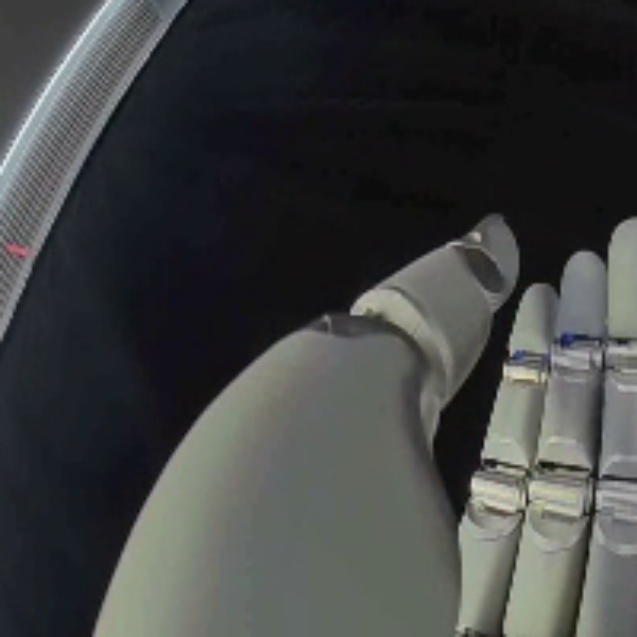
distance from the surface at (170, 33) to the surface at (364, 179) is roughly 96.6 cm
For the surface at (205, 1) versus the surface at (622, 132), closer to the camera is the surface at (622, 132).
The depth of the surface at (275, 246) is 79.2 cm.
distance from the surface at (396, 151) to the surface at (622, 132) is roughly 39.5 cm
